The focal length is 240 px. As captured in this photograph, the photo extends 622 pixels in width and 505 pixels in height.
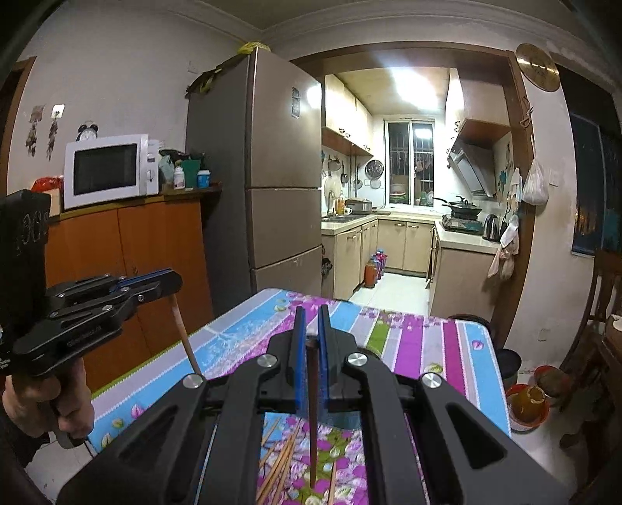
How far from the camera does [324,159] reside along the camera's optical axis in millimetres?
2681

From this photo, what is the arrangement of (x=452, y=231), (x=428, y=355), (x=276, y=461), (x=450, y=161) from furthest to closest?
(x=450, y=161) → (x=452, y=231) → (x=428, y=355) → (x=276, y=461)

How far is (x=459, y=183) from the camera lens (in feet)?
8.944

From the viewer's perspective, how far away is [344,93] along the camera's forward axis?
209.8cm

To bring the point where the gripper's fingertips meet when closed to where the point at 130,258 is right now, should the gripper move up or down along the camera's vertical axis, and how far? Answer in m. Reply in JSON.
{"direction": "up", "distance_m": 0.033}

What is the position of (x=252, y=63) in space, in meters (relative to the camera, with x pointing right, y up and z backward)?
(-0.266, 0.864, -0.780)

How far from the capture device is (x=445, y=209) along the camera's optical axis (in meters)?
2.965

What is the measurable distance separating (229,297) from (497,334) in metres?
1.741

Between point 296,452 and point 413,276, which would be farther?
point 413,276

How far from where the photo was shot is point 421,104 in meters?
2.401

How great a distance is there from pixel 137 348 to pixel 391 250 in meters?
2.983

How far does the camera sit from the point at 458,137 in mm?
1599

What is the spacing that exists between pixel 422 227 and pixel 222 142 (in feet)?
8.496

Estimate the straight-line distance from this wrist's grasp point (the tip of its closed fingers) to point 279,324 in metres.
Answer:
0.544

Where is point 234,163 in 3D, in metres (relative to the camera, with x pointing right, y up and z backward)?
(-0.343, 0.413, -0.956)

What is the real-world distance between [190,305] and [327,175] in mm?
2287

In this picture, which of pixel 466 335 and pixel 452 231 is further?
pixel 452 231

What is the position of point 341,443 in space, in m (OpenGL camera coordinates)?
(0.046, -0.290, -0.288)

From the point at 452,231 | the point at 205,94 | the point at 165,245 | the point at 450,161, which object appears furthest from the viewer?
the point at 450,161

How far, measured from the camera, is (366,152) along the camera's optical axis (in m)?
2.987

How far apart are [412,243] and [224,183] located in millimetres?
2552

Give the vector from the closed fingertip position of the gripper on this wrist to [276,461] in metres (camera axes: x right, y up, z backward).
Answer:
(-0.053, -0.264, -0.123)

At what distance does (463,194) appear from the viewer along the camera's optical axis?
2700 mm

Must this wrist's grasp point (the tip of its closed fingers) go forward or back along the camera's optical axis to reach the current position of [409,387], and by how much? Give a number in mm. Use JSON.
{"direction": "back", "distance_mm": 60}

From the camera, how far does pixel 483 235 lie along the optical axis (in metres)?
1.555

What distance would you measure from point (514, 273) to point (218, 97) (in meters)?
1.943

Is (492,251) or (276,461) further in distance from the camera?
(492,251)
